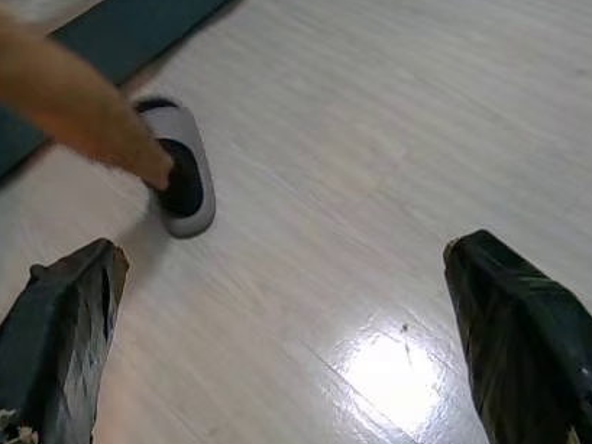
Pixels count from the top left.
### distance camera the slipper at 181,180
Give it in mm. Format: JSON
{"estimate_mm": 813}

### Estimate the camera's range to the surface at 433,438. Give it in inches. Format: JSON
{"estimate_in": 27.6}

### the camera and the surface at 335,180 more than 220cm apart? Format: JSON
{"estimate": false}

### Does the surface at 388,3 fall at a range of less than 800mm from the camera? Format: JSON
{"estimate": false}

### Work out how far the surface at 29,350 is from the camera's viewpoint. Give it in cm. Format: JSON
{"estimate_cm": 7.1}

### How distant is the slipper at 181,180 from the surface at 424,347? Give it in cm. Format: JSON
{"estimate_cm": 38.7}

